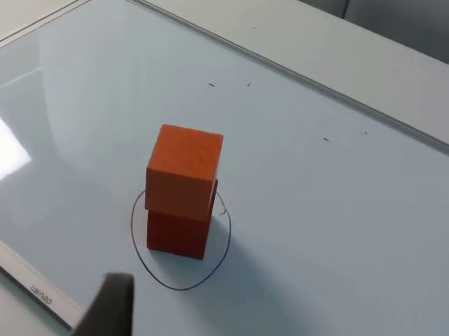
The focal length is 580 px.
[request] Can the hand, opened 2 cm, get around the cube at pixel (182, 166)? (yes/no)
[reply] No
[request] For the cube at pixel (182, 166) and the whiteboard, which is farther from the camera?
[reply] The whiteboard
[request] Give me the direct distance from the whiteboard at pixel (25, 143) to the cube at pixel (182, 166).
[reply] Approximately 21.5 cm
